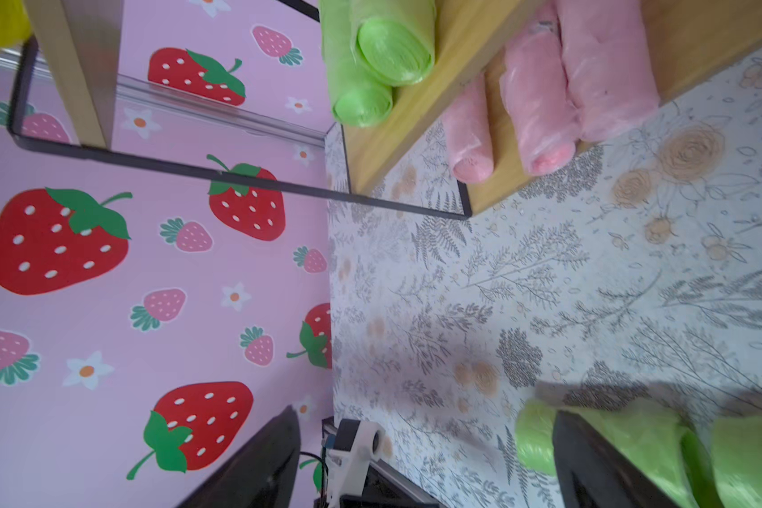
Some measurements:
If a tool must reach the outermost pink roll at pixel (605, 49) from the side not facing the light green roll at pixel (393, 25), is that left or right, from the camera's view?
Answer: right
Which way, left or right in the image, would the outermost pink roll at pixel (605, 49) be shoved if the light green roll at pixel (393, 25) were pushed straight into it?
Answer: right
